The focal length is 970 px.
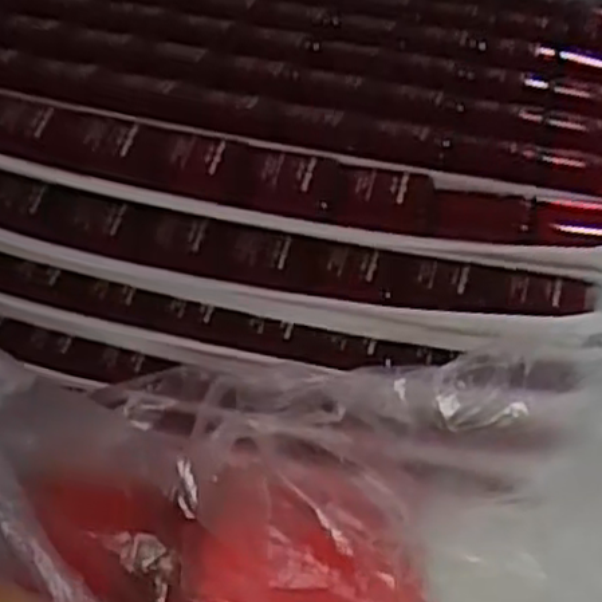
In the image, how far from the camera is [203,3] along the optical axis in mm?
559

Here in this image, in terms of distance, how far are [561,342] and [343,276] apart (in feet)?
0.325

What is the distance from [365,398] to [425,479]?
0.079m

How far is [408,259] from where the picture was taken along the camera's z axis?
0.427 meters

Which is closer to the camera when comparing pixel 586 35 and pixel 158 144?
pixel 158 144

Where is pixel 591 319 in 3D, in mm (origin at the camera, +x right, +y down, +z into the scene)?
(121, 8, 400)

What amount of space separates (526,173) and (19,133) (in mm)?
220

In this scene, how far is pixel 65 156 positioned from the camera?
0.435 metres

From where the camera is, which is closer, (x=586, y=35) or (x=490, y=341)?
(x=490, y=341)

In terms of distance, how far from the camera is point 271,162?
430 mm

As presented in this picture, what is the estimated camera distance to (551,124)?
1.522 feet

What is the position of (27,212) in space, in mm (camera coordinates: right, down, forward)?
(-128, -40, 466)

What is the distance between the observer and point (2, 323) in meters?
0.527

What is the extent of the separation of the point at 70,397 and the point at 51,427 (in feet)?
0.053

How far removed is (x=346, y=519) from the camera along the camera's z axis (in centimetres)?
44.6

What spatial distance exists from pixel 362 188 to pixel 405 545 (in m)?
0.164

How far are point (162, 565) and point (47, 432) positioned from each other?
0.080 metres

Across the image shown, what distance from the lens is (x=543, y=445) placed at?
1.448 feet

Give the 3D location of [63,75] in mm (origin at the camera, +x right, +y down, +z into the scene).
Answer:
(-114, -107, 484)

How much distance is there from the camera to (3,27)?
51.7 cm
